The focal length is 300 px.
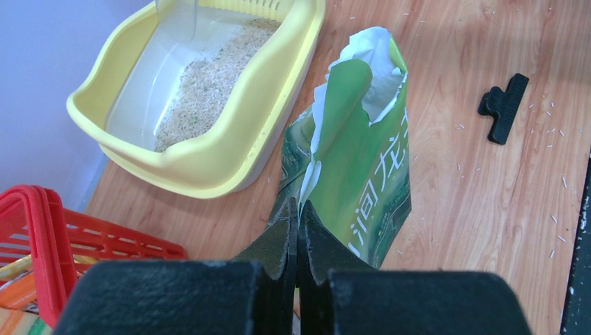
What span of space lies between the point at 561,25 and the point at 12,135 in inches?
31.55

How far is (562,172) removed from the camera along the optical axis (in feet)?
1.186

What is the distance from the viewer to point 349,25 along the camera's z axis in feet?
1.638

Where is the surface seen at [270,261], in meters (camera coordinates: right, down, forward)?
(-0.008, 0.023, 0.077)

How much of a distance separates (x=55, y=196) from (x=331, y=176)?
0.838 ft

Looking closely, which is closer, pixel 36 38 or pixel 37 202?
pixel 37 202

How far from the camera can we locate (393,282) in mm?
33

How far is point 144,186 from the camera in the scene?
515mm

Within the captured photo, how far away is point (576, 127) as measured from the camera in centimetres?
37.1

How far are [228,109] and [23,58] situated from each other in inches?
13.67

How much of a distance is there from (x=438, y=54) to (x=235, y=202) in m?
0.376

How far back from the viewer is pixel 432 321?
0.100ft

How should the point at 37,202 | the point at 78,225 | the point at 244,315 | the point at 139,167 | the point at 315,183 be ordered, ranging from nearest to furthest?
the point at 244,315
the point at 315,183
the point at 37,202
the point at 78,225
the point at 139,167

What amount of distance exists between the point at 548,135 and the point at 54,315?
0.533 metres

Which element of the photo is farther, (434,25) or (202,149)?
(434,25)

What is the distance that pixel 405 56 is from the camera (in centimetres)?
45.6

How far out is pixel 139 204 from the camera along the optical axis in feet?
1.671

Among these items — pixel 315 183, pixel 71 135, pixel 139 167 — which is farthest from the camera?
pixel 71 135

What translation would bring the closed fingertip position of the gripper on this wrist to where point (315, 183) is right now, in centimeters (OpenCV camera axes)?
(0.9, -1.1, 0.4)

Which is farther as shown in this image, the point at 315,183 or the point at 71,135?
the point at 71,135

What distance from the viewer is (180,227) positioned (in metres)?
0.476

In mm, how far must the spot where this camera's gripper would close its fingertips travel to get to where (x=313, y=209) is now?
22

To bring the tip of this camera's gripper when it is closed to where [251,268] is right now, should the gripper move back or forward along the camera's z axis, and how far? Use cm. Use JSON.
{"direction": "back", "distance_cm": 11.5}

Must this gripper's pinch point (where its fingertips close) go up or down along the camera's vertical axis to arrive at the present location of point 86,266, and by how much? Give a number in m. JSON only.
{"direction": "down", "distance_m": 0.068}

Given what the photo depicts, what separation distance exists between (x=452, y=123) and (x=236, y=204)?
33.2 cm

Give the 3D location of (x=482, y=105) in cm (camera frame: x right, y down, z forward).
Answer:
(24.3, -8.6, 40.0)

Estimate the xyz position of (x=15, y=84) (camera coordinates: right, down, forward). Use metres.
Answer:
(-0.413, -0.124, 0.432)
